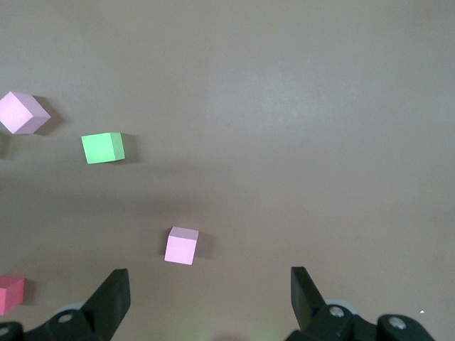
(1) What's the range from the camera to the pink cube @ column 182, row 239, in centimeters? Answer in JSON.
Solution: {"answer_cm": 60.2}
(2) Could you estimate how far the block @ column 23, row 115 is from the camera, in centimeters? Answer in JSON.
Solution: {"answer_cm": 55.2}
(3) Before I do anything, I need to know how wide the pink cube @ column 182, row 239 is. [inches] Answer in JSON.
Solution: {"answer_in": 2.4}
